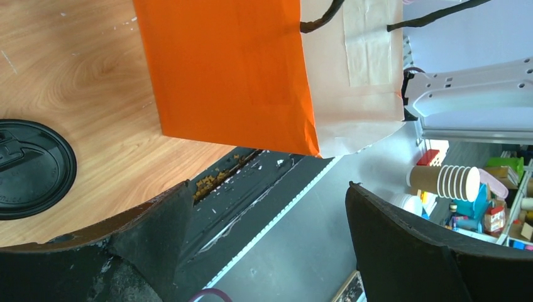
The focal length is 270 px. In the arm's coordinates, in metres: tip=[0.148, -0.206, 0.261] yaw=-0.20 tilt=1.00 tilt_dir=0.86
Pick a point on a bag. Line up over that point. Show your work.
Bag: at (263, 86)
Going straight down, the gripper lands at: (150, 155)
Error right in the image ~ 0.013 m
Error up in the image ~ 0.058 m
Image right, in the arm's axes = (cos(yaw), sin(yaw)) = (cos(-0.20), sin(-0.20)) = (0.980, -0.199)
Image up, in the arm's axes = (-sin(yaw), cos(yaw)) = (0.199, 0.980)
Move = error right * image right + error up * image up = 0.013 * (0.980, -0.199) + 0.058 * (0.199, 0.980) = (0.024, 0.054) m
New position = tip + move = (0.148, -0.206) + (0.024, 0.054) = (0.172, -0.152) m
Distance to move = sqrt(0.024**2 + 0.054**2) = 0.059 m
Lined up to begin with (within 0.02 m)? 0.059 >= 0.02, so no
